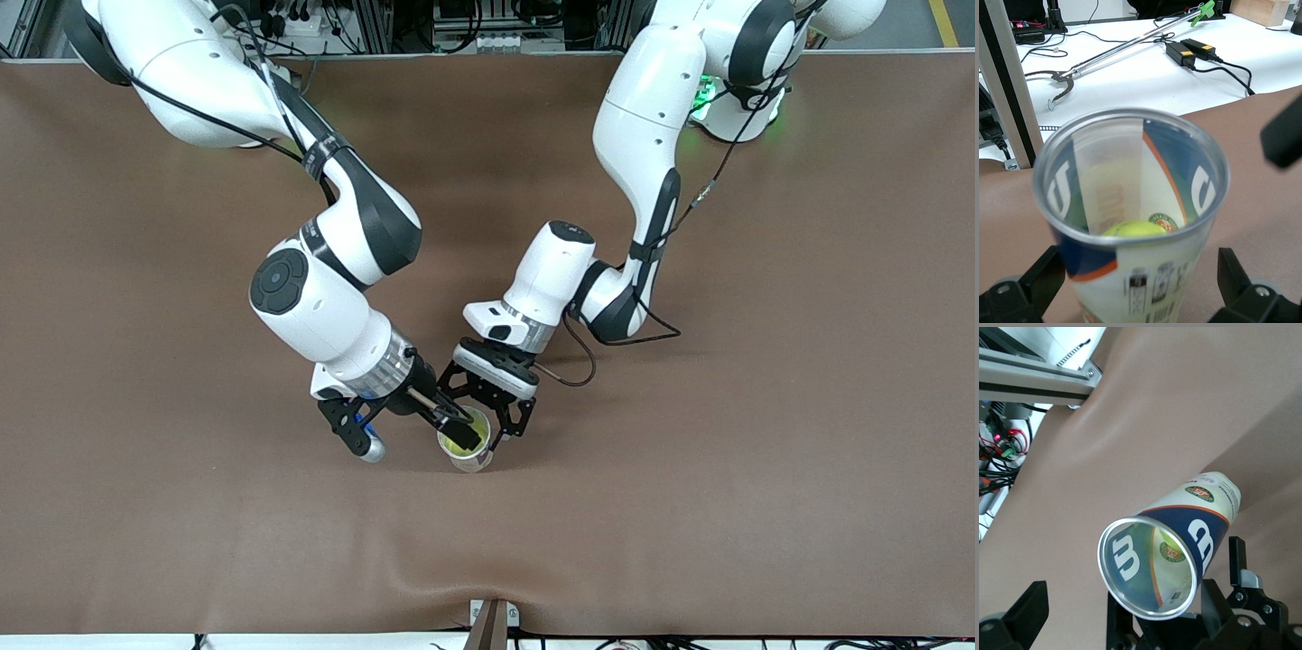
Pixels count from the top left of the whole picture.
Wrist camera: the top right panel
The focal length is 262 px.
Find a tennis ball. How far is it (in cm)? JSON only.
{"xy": [1134, 229], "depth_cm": 17.7}
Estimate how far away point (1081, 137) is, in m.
0.132
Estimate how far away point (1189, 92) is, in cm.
59.9
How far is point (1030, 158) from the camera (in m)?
0.353
